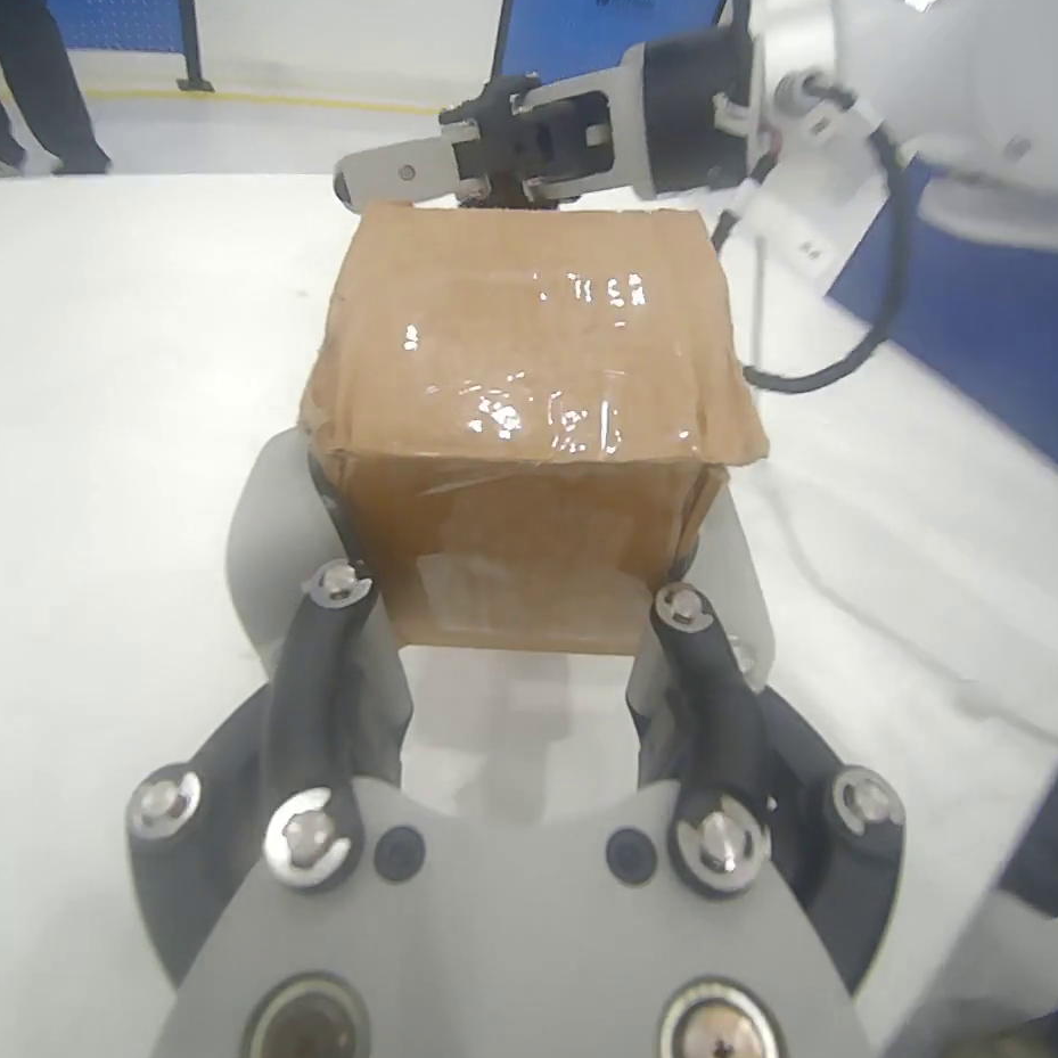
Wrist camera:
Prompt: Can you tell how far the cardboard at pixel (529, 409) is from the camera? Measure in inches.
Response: 3.6 in

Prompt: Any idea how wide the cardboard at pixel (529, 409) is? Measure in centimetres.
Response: 7.8 cm

